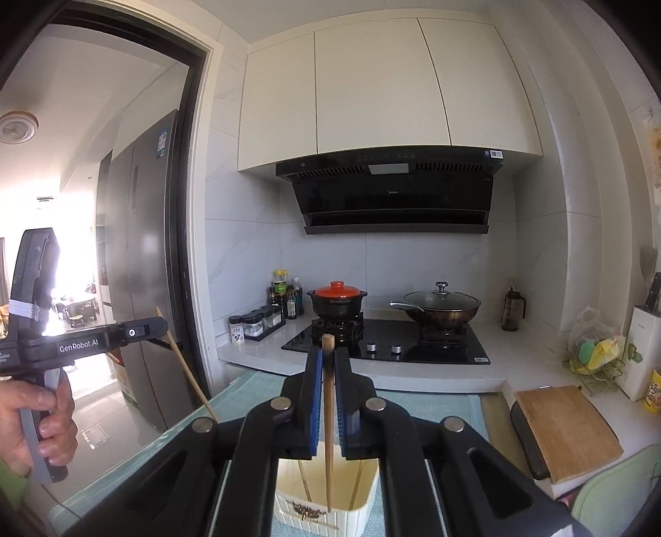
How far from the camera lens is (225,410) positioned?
24.49 inches

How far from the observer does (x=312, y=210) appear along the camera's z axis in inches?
45.31

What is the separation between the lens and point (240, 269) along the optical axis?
1073 millimetres

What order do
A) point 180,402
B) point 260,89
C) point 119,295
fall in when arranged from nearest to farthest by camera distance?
1. point 260,89
2. point 180,402
3. point 119,295

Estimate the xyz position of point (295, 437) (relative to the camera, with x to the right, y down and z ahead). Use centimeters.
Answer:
(-1.0, 4.8, 7.0)

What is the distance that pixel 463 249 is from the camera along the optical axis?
1.084 m

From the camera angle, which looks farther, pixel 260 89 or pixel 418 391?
pixel 260 89

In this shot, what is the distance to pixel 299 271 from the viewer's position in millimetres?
1383

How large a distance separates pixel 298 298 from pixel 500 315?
1.059 meters

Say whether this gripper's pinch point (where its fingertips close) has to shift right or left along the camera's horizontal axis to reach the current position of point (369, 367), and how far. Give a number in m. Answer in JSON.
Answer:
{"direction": "right", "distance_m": 0.133}

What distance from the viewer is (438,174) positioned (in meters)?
0.885

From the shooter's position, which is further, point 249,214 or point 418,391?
point 249,214

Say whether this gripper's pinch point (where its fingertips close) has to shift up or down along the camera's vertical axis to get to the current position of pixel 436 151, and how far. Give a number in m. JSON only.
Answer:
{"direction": "up", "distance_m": 0.504}

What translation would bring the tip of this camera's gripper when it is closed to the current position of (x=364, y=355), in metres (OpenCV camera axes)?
(0.128, 0.202, 0.715)

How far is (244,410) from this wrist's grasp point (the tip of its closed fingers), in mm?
636

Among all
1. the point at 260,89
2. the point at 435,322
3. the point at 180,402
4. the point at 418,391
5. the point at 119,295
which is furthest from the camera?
the point at 119,295

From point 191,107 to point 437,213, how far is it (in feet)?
3.713

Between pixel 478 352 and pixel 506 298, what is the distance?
1.269ft

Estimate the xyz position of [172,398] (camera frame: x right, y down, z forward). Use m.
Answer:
(-0.806, 0.589, 1.051)

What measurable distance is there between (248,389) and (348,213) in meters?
0.847

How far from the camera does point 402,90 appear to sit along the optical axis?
0.711m

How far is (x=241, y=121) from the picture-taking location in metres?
0.951

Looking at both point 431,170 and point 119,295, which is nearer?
point 431,170

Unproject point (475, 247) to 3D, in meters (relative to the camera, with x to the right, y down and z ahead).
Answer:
(0.714, -0.182, 1.061)

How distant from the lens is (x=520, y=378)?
555 mm

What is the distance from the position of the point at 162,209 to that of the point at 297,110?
68.7 centimetres

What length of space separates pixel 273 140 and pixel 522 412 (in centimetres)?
124.0
